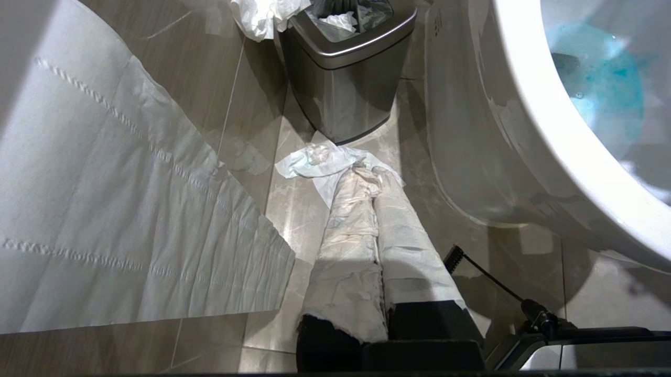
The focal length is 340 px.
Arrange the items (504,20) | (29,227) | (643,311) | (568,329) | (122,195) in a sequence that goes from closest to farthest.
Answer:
1. (29,227)
2. (122,195)
3. (504,20)
4. (568,329)
5. (643,311)

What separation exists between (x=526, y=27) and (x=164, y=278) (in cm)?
35.2

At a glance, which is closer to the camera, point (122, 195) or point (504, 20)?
point (122, 195)

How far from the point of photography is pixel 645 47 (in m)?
0.46

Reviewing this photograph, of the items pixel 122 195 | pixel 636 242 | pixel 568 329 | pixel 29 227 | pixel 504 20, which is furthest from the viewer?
pixel 568 329

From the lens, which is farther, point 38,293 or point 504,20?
point 504,20

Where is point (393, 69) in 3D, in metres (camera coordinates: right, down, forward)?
(0.101, -0.220, 0.597)

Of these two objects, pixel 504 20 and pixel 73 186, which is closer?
pixel 73 186

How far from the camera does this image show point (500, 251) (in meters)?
0.70

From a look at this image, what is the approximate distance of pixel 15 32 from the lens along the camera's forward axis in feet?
0.32

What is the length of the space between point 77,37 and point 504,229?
29.91 inches

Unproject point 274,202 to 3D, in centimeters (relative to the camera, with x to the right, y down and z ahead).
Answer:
(-13.4, 1.8, 74.3)

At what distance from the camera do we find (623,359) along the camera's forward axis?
0.40 m

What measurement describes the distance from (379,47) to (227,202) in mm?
382

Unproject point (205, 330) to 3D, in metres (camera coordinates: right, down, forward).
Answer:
(-0.179, 0.186, 0.462)

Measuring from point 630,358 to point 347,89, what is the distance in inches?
20.93

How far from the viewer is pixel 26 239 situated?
9.9 cm

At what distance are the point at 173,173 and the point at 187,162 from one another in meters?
0.01

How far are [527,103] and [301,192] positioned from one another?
525mm

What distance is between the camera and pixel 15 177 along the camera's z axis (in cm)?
9.6

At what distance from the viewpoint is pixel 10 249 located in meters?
0.10

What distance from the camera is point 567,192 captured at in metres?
0.29

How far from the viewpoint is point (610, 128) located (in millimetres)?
472
